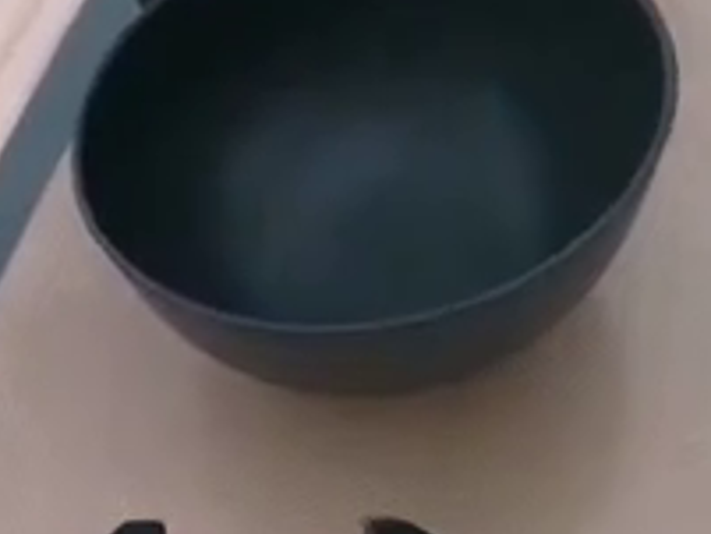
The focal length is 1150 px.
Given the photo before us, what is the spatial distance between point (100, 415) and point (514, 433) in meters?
0.120

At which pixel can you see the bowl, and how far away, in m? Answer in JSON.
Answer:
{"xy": [380, 143], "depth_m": 0.363}

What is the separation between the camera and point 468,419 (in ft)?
1.059

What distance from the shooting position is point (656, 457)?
1.014ft

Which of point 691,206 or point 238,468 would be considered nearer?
point 238,468

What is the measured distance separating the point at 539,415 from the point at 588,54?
0.098m

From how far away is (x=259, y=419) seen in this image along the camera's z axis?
330 mm

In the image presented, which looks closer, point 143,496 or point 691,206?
point 143,496

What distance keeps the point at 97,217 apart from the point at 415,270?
0.099m

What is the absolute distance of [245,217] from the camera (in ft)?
1.143

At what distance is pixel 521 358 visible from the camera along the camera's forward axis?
1.092 ft

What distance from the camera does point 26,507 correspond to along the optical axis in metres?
0.319

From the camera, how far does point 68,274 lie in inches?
14.73

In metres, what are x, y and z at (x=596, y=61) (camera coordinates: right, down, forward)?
(0.062, -0.054, 0.327)

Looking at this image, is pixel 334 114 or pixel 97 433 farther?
pixel 334 114

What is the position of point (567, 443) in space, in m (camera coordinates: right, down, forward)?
(0.055, 0.048, 0.314)

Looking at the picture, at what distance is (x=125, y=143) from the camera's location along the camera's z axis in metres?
0.318

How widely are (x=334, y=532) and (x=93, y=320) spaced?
0.363ft
